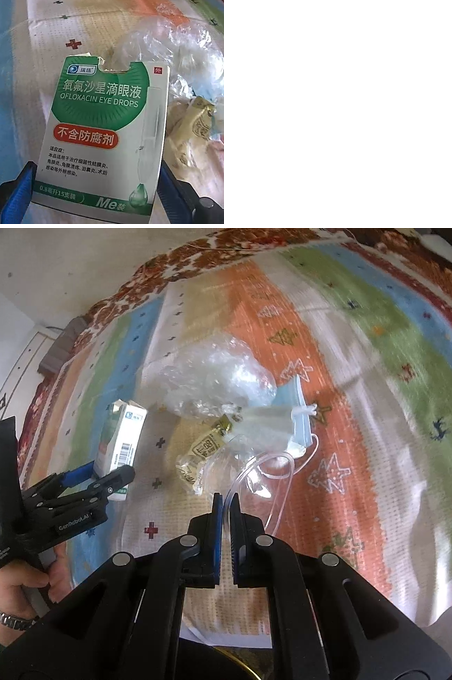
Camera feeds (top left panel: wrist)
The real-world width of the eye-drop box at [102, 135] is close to 2.6 inches.
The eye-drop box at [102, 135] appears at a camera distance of 4.0 inches.
